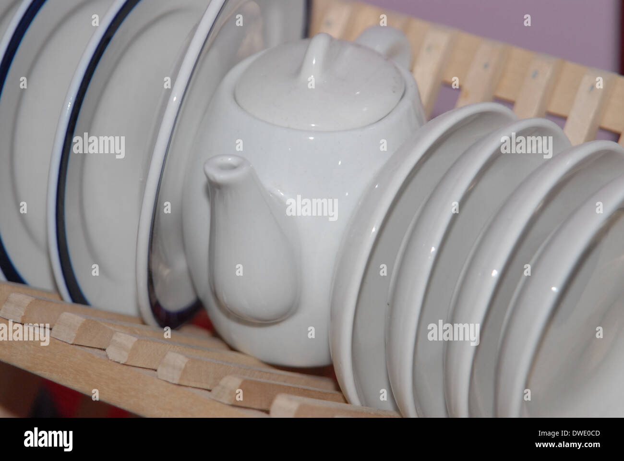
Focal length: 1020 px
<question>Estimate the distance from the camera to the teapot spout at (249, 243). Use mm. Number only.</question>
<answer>410</answer>
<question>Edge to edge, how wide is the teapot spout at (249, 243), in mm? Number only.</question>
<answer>35</answer>
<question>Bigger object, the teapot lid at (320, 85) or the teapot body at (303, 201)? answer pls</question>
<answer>teapot body</answer>
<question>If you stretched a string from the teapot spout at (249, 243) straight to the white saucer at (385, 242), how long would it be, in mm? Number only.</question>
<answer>59</answer>
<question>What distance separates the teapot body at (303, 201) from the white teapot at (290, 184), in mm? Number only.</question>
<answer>9</answer>
